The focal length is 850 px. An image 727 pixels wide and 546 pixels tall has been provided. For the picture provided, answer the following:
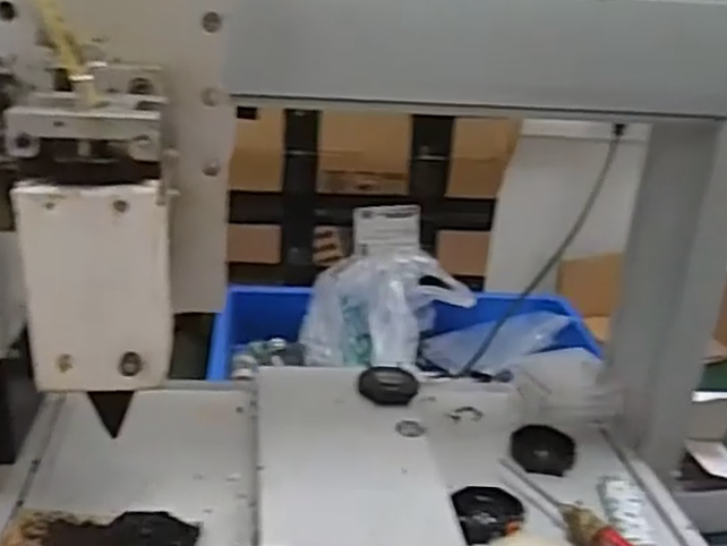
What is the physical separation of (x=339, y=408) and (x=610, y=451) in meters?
0.203

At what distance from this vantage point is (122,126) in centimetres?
32.9

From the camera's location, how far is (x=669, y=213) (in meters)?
0.612

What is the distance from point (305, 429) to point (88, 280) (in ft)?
0.928

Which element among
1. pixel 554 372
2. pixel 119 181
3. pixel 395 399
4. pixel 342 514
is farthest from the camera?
pixel 554 372

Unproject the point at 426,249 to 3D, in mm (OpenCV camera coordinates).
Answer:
(76, -28, 1031)

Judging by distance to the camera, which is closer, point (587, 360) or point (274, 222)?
point (587, 360)

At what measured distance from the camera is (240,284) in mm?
1030

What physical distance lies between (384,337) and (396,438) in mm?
341

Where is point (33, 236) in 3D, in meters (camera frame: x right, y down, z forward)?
(-0.133, -0.015, 0.335)

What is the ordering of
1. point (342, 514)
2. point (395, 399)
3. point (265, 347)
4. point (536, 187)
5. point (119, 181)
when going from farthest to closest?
point (536, 187) > point (265, 347) > point (395, 399) > point (342, 514) > point (119, 181)

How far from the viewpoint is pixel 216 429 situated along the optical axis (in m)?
0.641

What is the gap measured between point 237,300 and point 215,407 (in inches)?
13.40

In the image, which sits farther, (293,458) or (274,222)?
(274,222)

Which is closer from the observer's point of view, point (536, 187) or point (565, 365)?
point (565, 365)

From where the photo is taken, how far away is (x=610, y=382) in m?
0.683

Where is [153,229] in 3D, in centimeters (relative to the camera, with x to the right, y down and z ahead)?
(-8.6, -1.8, 34.6)

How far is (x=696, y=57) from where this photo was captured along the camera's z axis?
541mm

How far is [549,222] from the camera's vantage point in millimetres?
1105

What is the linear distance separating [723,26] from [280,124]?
531 mm

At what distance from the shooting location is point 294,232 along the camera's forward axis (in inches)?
39.73

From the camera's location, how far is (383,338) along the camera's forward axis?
936 mm

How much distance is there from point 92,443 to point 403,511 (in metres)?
0.240
